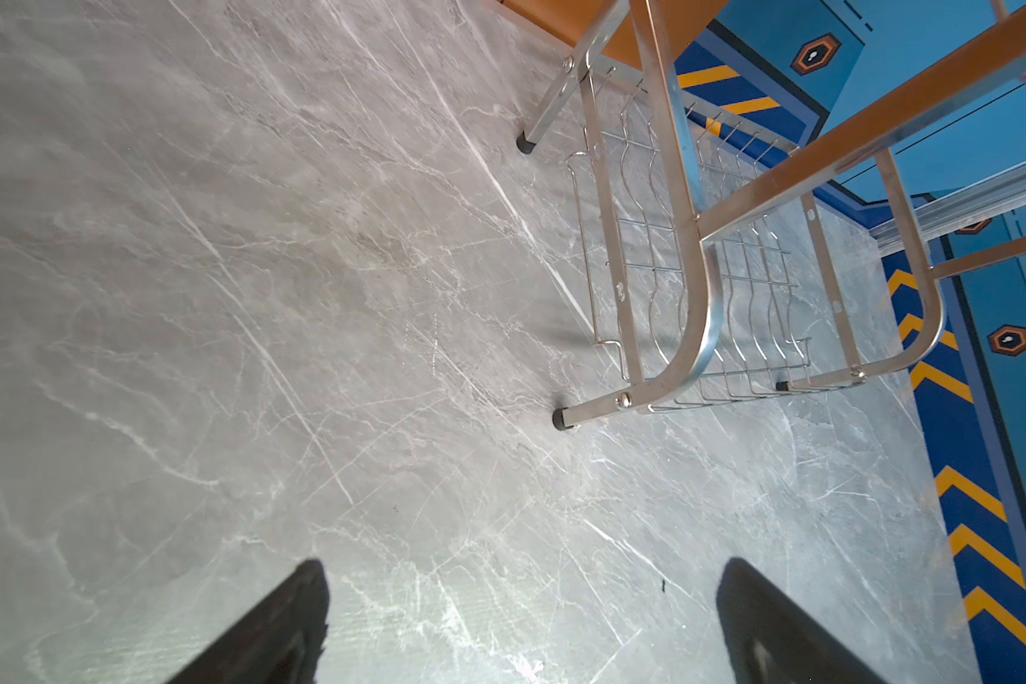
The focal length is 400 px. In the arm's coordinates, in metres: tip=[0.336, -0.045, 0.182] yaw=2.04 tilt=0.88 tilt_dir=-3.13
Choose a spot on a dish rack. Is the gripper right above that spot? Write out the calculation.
Dish rack: pixel (686, 265)
Going straight down, the gripper lands at: (385, 527)
Gap right in the image ≈ 0.108 m
Gap up in the image ≈ 0.119 m
Image right, in the arm's axes = (cos(yaw), sin(yaw)) = (cos(2.04), sin(2.04)) = (-0.452, 0.892)
Image up, in the arm's axes = (-sin(yaw), cos(yaw)) = (-0.892, -0.452)
Move = gap right × image right + gap up × image up = 0.108 × (-0.452, 0.892) + 0.119 × (-0.892, -0.452) = (-0.155, 0.043) m
Goal = tip + move = (0.336, -0.045) + (-0.155, 0.043) = (0.181, -0.002) m
Length of the move = √((-0.155)² + 0.043²) = 0.161 m
Lined up (within 0.02 m)? 0.161 ≥ 0.02, so no
